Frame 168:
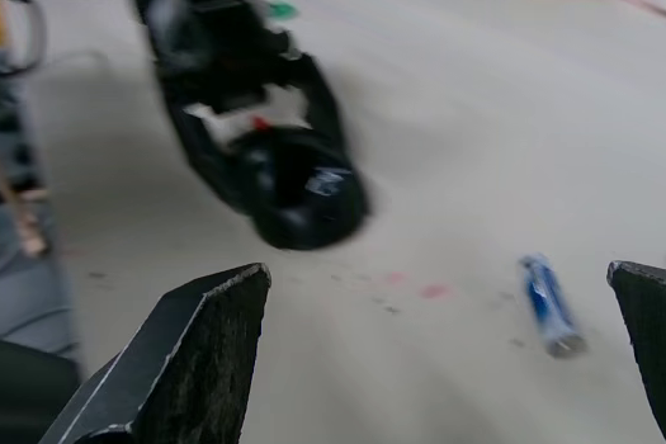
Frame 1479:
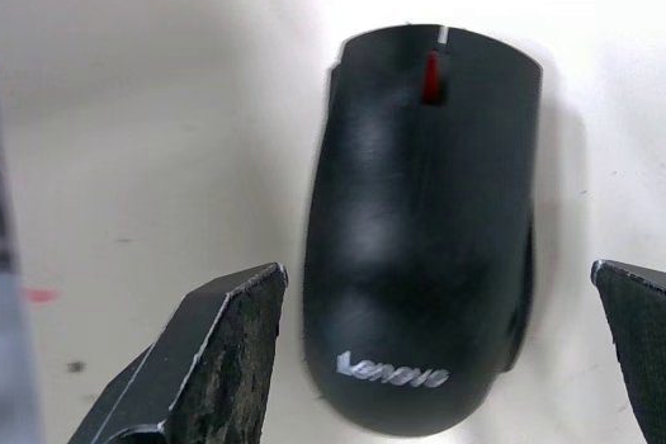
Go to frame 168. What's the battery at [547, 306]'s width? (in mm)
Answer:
14 mm
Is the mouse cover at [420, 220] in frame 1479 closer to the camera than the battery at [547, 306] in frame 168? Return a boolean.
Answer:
True
